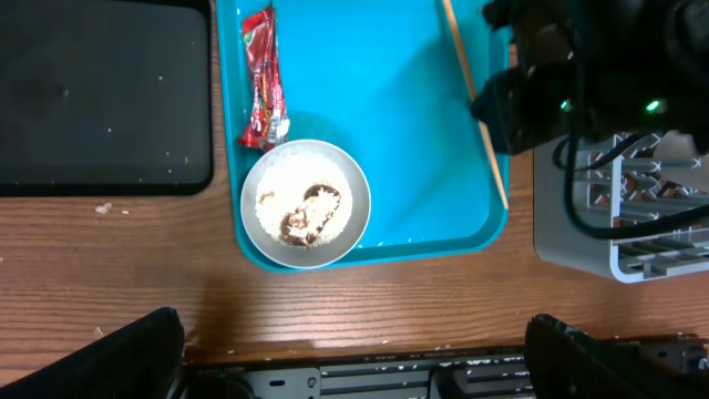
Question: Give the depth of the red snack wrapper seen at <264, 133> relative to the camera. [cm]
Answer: Around 32.9 cm

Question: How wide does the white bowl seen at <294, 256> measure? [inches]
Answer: Around 4.9 in

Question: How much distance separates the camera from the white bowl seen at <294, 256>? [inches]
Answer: Around 13.6 in

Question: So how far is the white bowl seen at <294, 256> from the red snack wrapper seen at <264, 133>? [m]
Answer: Around 0.119 m

